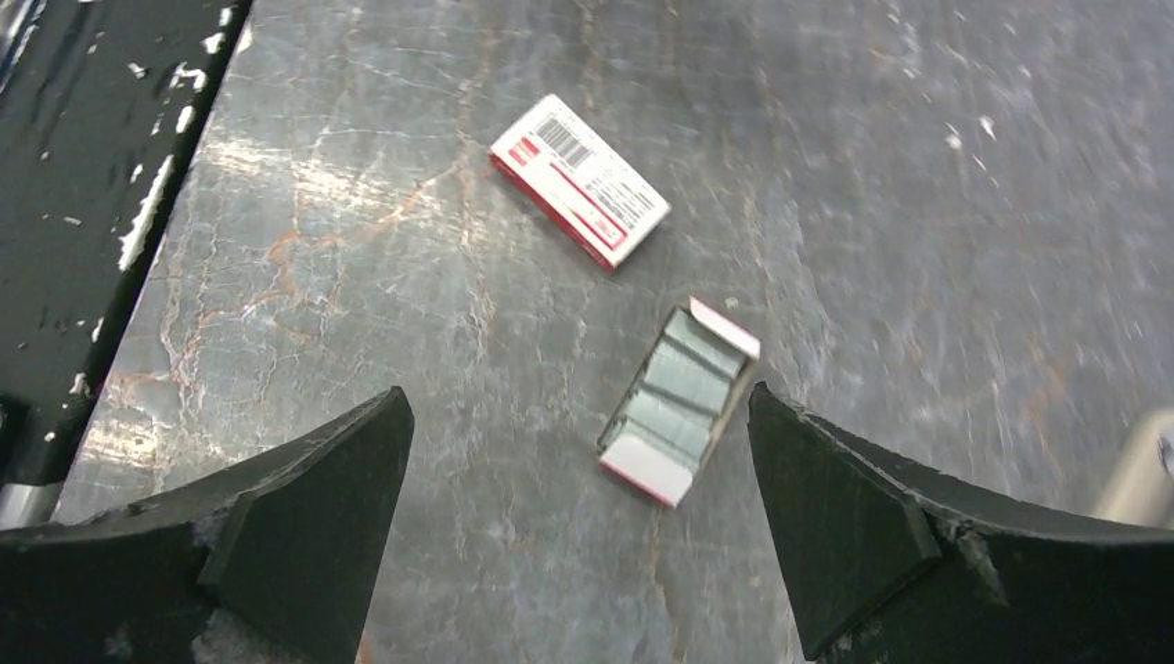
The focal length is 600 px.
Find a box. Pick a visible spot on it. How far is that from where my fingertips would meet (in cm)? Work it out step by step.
Where the fingertips would meet: at (577, 401), depth ≈ 15.0 cm
Box: at (564, 166), depth ≈ 23.9 cm
Ahead = object depth - fingertip depth = 23.9 - 15.0 = 8.9 cm
Right of the fingertips ≈ -0.6 cm
Down from the fingertips ≈ -8.4 cm
Straight-line distance = √(ahead² + right² + down²) = √(8.9² + (-0.6)² + (-8.4)²) = 12.3 cm
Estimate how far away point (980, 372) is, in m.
0.289
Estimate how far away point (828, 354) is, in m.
0.272
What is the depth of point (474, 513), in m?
0.229
